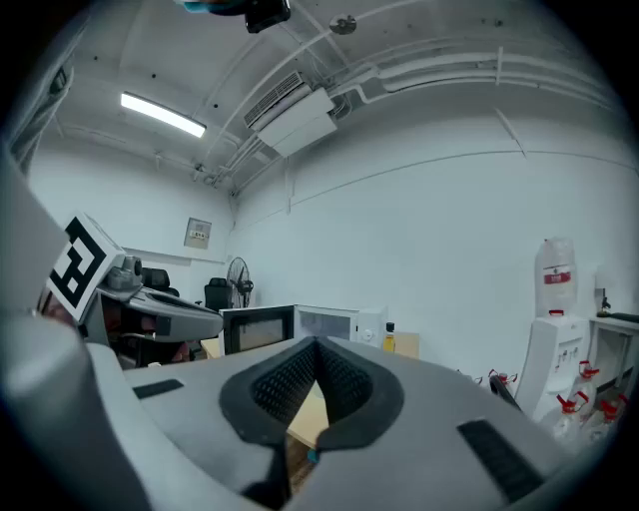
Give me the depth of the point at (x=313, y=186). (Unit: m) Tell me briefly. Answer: From where the picture was taken, the point at (x=313, y=186) is about 1.70 m away.
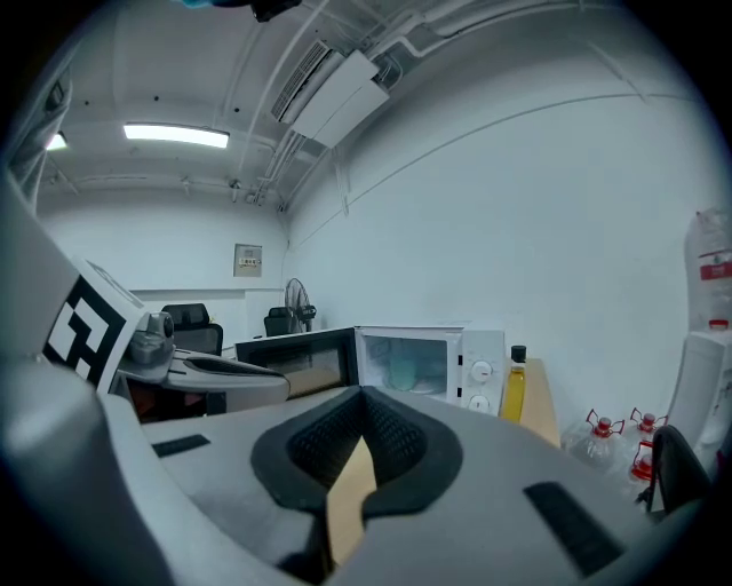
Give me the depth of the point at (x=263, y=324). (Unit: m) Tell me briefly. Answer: From where the picture was taken, the point at (x=263, y=324) is about 2.44 m away.
